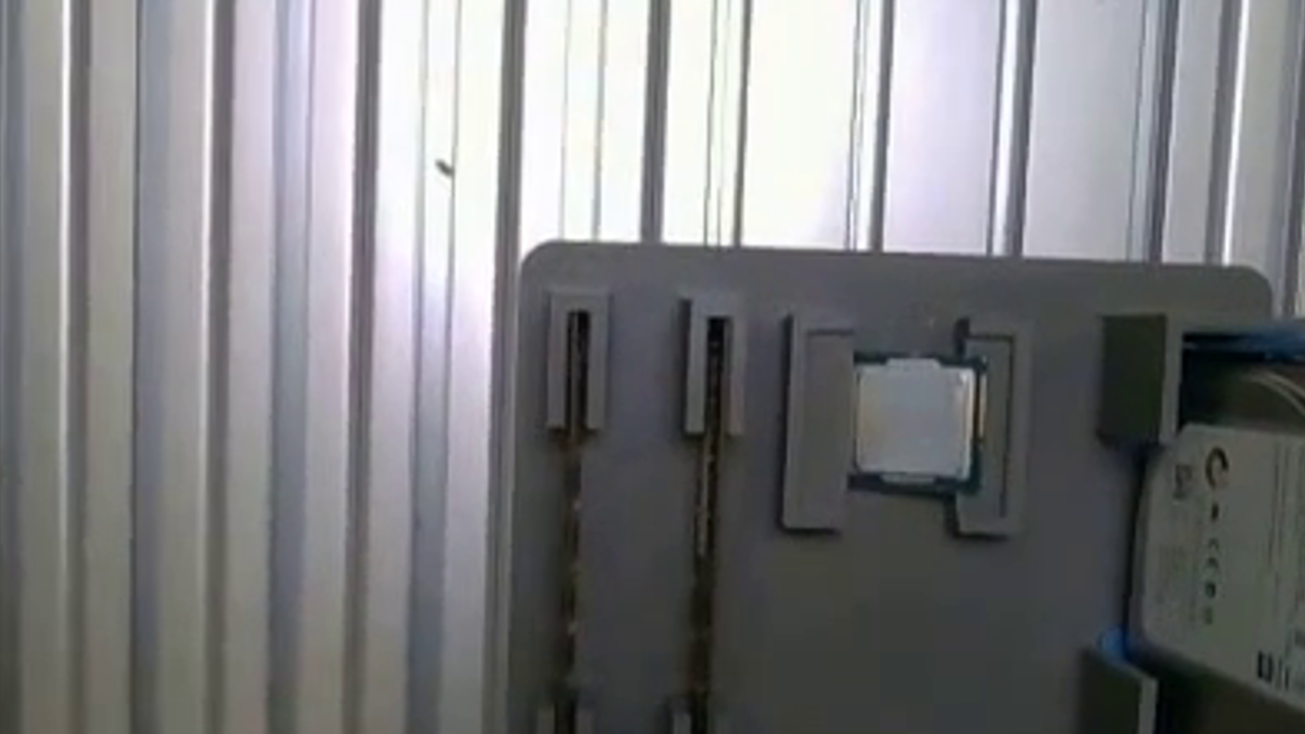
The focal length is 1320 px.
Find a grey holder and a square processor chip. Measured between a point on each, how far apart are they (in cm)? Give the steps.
Grey holder: at (894, 702), depth ≈ 36.7 cm
Square processor chip: at (918, 423), depth ≈ 35.1 cm
Gap in the image plane ≈ 7.8 cm
Depth gap = 36.7 − 35.1 = 1.6 cm
Total distance = √(gap in the image plane² + depth gap²) = √(7.8² + 1.6²) = 8.0 cm
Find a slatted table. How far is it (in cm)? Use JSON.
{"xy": [164, 307], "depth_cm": 36.6}
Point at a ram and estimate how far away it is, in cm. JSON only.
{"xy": [576, 556], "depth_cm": 36.1}
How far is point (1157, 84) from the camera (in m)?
0.360
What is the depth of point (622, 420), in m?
0.358
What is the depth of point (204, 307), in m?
0.365
